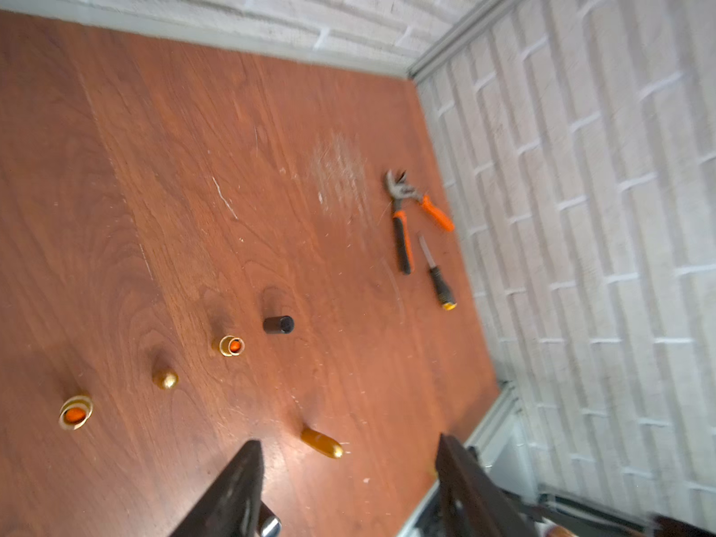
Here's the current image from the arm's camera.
Given 16 cm, is the surface at (232, 412) nearer the camera than that?
=> No
Which one is closer to the lens, the surface at (314, 41) or the surface at (313, 402), in this image?
=> surface at (313, 402)
Depth of the surface at (62, 388) from the viewer? (in centimetres) Number only.
=> 25.8
What's the range from the camera to the surface at (640, 488)? (in centimetres) Number only.
=> 61.0
does the camera sit more than 130 cm from the surface at (602, 151)
=> No
What distance is there between the surface at (160, 134) and the surface at (313, 402)? (in centimetres) Number only.
=> 35.8
What's the 3D distance the surface at (640, 488) to the surface at (314, 41)? (in centimetres) Number only.
=> 100.9
Estimate the camera's range to the surface at (160, 134). (in centimetres) Number only.
=> 33.8
